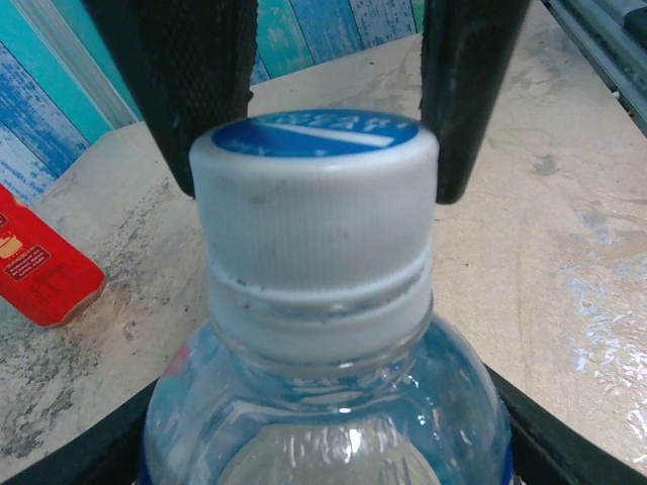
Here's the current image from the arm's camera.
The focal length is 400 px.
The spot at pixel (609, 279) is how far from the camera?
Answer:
The camera is 188 millimeters from the spot at pixel (609, 279).
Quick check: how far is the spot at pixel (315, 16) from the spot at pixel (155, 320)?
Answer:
Around 497 millimeters.
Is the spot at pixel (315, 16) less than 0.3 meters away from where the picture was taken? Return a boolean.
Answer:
false
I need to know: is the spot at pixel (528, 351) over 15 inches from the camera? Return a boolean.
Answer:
false
